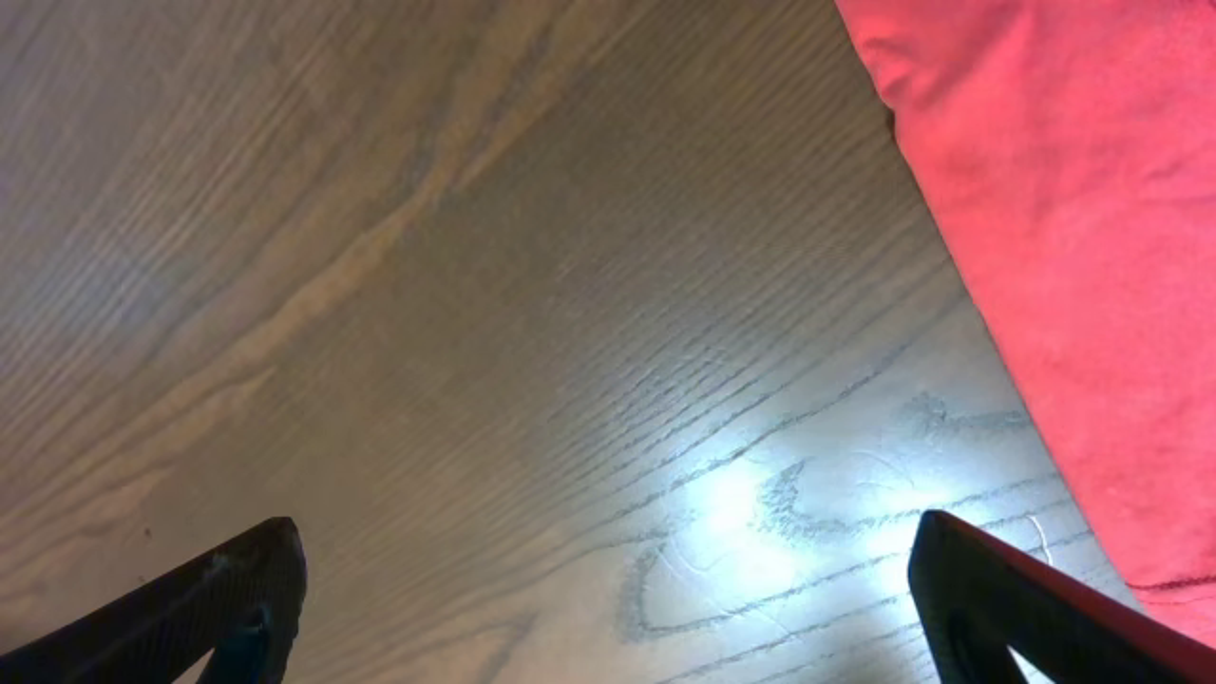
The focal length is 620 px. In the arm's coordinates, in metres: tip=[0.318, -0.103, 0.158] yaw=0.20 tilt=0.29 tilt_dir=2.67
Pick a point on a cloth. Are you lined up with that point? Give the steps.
Cloth: at (1049, 95)
Going straight down, the gripper lands at: (700, 327)
Gap right in the image ≈ 0.111 m
Gap up in the image ≈ 0.086 m
Image right, in the arm's axes = (cos(yaw), sin(yaw)) = (cos(0.20), sin(0.20)) = (0.980, 0.199)
Image up, in the arm's axes = (-sin(yaw), cos(yaw)) = (-0.199, 0.980)
Move = gap right * image right + gap up * image up = 0.111 * (0.980, 0.199) + 0.086 * (-0.199, 0.980) = (0.092, 0.106) m
Goal = tip + move = (0.318, -0.103) + (0.092, 0.106) = (0.410, 0.003) m
Length of the move = sqrt(0.092^2 + 0.106^2) = 0.140 m
Lined up (within 0.02 m)? 0.140 >= 0.02, so no
